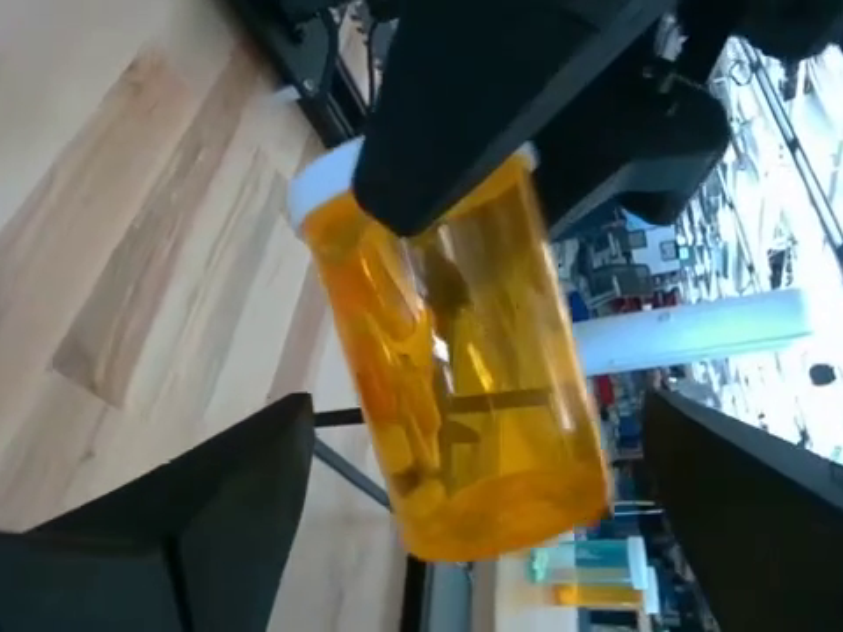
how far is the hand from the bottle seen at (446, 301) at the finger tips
0.029 meters

